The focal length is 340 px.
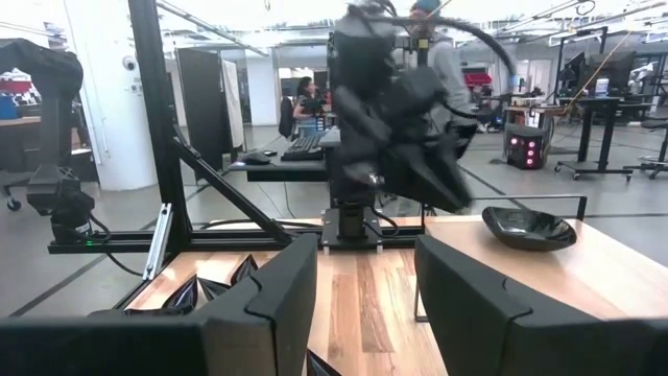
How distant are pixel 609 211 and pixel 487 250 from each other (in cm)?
337.7

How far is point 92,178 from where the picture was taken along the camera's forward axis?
389.1 centimetres

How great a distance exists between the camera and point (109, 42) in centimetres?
344.9

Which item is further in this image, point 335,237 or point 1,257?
point 1,257

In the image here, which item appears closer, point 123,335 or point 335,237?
point 123,335

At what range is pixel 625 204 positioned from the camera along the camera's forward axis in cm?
306.1

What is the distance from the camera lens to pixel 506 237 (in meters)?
0.357

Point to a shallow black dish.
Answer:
(527,227)

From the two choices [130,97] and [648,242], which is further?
[130,97]

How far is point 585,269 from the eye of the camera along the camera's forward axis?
0.311 metres

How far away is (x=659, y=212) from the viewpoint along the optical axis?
2856 millimetres

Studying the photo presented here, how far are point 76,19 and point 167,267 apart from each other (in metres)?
3.962

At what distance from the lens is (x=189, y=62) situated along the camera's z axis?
10.562 ft

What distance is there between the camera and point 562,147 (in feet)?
15.088

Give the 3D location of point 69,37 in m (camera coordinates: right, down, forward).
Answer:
(-2.676, -1.557, 3.377)

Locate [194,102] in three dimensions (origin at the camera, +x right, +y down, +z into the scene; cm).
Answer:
(-134.7, -85.2, 325.2)

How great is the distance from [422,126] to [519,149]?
4.709 m

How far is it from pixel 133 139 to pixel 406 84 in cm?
413.1
